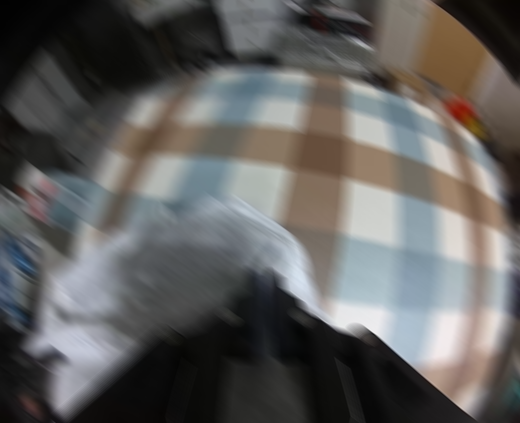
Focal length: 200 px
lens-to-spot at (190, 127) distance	22.1 cm
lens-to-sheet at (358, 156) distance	18.5 cm
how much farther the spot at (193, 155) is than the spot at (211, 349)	14.8 cm
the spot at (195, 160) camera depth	20.0 cm
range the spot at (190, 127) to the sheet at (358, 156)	20.0 cm
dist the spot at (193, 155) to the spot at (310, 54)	92.6 cm
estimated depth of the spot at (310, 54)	68.6 cm
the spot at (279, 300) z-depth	8.8 cm
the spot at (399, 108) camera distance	21.3 cm
